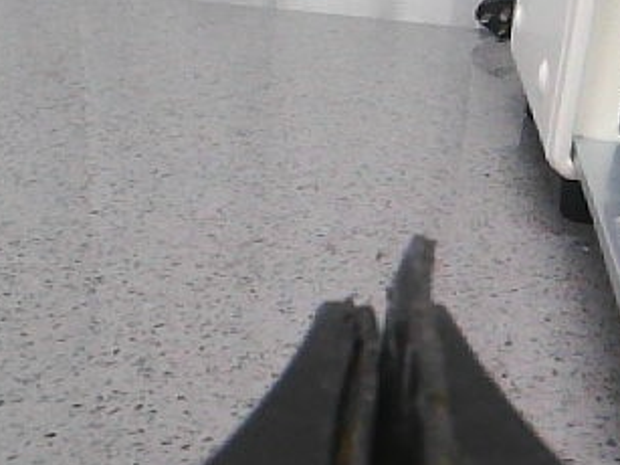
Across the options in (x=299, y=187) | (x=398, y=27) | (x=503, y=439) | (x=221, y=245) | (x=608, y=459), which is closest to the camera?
(x=503, y=439)

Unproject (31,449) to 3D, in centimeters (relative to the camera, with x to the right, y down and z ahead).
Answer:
(-7.1, 5.5, 26.8)

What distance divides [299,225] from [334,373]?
0.997 feet

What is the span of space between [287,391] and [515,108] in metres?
0.511

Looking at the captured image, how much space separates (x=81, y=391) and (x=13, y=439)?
2.6cm

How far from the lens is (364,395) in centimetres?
10.5

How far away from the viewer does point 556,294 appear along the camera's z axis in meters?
0.360

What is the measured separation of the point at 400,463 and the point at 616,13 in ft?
1.026

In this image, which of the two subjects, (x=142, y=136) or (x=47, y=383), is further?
(x=142, y=136)

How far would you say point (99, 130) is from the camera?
0.495 m

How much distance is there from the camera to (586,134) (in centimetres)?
39.4

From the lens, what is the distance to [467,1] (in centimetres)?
75.5

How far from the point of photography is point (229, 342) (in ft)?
1.048

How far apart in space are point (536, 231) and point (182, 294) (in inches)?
6.08

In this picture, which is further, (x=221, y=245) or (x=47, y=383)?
(x=221, y=245)

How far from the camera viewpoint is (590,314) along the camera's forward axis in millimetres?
349

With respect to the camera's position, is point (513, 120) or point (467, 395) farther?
point (513, 120)

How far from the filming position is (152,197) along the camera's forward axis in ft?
1.388

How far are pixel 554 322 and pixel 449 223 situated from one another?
0.084 meters

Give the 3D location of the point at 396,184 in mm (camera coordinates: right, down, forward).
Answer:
(40, -22, 452)

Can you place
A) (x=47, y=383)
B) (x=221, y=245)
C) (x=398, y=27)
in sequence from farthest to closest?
1. (x=398, y=27)
2. (x=221, y=245)
3. (x=47, y=383)

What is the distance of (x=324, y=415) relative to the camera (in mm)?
92

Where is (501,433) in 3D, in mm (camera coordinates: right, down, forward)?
(17, 18, 87)
